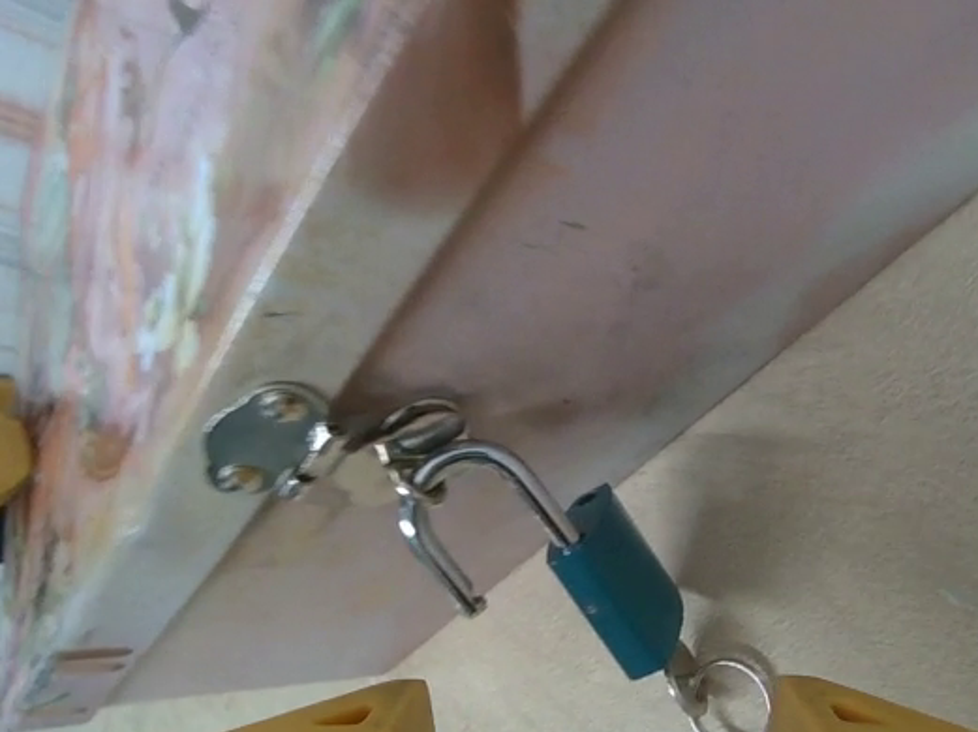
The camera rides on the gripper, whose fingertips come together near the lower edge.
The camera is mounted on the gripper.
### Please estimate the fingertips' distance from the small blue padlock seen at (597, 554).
0.9 inches from the fingertips.

